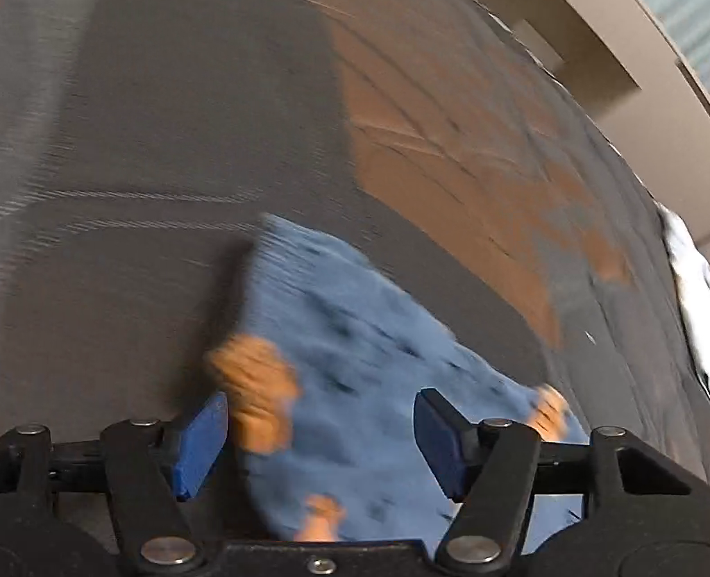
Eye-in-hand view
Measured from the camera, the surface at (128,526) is 62 mm away.
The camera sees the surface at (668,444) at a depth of 553 mm.
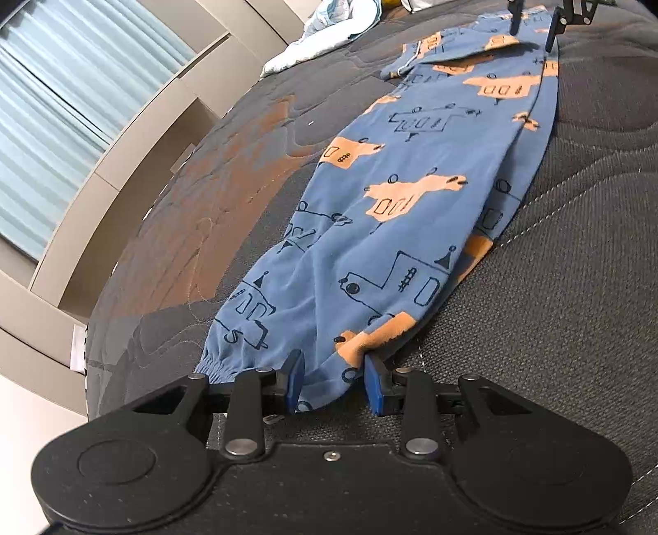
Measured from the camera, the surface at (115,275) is 858 mm away.
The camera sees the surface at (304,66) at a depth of 788 mm.
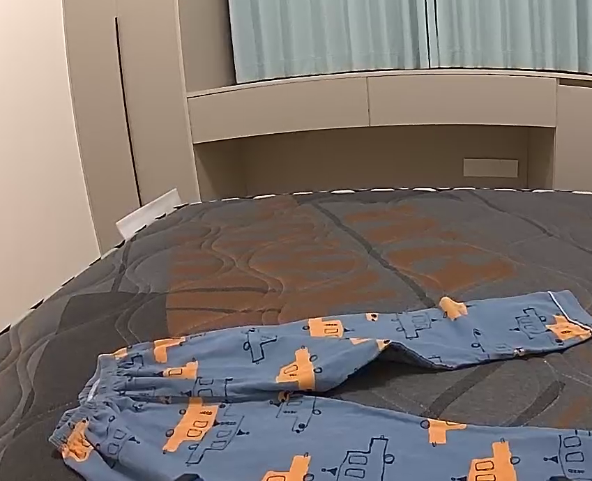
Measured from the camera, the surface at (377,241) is 1024 mm away.
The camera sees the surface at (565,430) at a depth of 406 mm.
